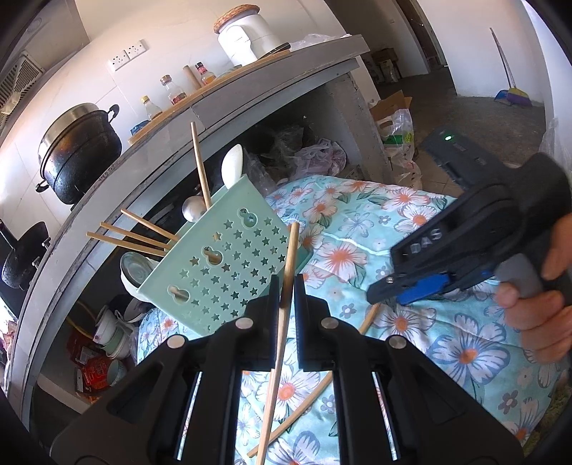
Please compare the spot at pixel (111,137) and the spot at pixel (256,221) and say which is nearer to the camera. The spot at pixel (256,221).
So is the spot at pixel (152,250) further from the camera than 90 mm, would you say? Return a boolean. True
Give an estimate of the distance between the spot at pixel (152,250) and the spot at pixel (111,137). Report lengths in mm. 477 mm.
